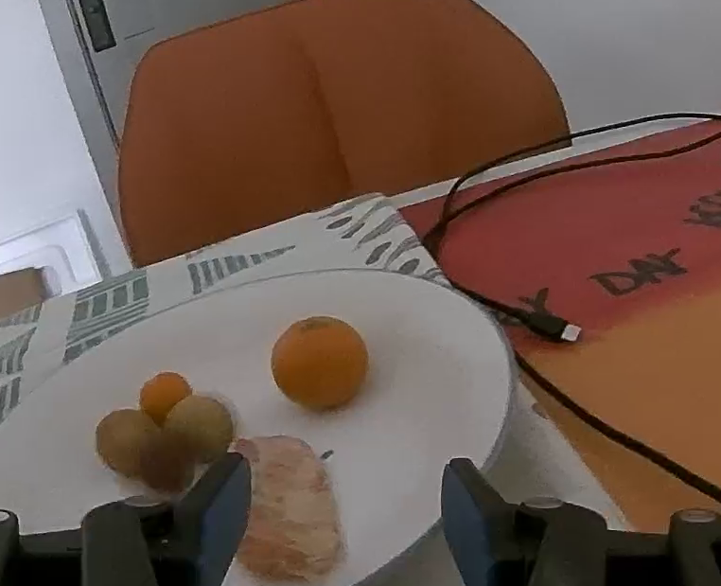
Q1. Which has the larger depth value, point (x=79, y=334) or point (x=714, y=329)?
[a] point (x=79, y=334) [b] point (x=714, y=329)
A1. a

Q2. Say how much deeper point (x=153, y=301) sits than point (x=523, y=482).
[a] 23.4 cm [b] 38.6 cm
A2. a

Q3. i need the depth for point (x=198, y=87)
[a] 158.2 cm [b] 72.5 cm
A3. b

